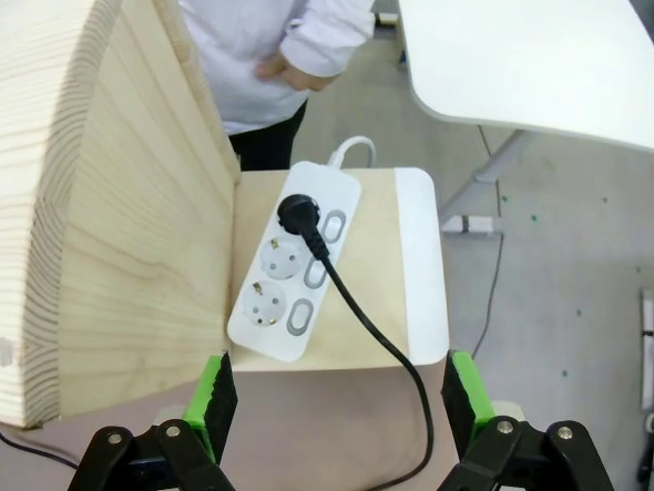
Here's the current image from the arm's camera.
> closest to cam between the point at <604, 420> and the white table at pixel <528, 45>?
The white table at pixel <528, 45> is closer.
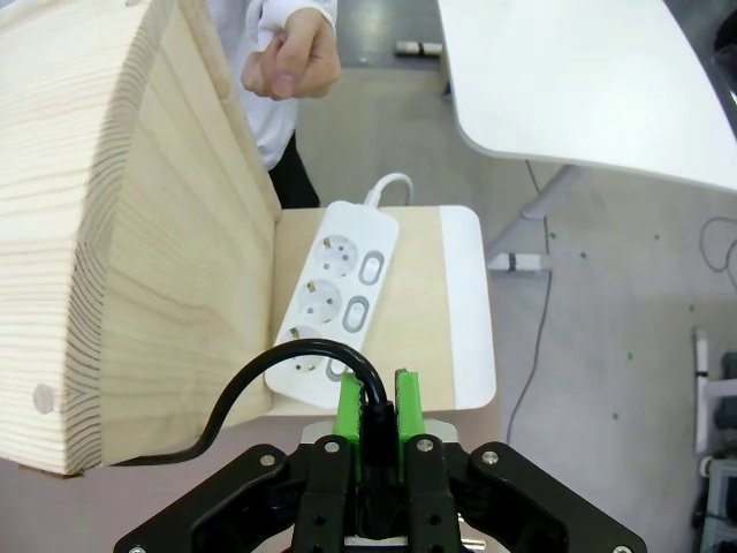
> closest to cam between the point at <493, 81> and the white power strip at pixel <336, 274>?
The white power strip at pixel <336, 274> is closer.
